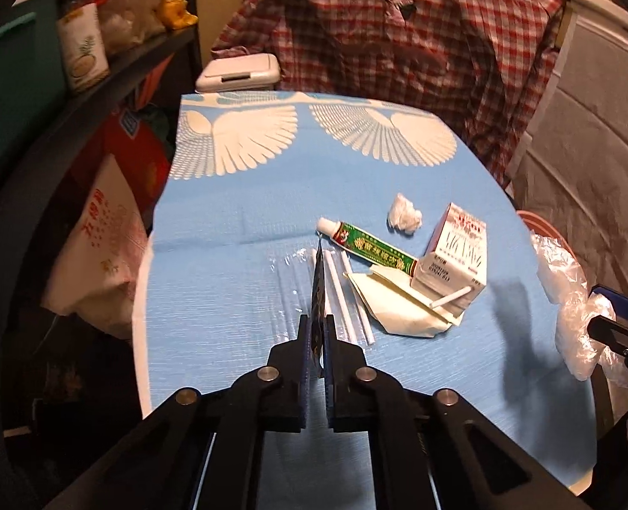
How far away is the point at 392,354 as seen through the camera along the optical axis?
0.192 meters

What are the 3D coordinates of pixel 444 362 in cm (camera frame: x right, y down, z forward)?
(10.8, 8.9, 18.8)

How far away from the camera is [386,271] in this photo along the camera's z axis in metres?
0.201

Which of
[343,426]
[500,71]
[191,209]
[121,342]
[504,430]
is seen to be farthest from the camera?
[500,71]

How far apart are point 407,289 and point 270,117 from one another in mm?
320

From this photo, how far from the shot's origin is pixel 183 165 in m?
0.297

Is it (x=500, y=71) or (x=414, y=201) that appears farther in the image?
(x=500, y=71)

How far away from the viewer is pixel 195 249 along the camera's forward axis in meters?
0.228

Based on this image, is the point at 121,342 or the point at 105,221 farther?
the point at 121,342

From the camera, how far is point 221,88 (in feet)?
1.491

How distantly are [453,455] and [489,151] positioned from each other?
0.753 metres

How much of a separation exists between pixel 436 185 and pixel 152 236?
34.5cm

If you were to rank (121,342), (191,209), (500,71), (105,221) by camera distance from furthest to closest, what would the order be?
(500,71) → (121,342) → (105,221) → (191,209)

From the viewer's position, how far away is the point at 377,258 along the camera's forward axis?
240 millimetres

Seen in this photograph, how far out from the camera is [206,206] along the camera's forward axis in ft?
0.832

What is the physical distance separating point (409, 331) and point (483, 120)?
605 mm

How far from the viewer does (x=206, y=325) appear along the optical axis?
192mm

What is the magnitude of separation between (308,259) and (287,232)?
0.036m

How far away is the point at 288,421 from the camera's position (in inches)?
2.47

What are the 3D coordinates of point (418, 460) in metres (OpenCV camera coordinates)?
(0.023, 0.046, 0.042)

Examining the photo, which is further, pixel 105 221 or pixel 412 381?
pixel 105 221

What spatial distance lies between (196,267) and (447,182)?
1.073 ft

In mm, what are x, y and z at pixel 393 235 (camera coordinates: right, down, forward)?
(80, -19, 258)
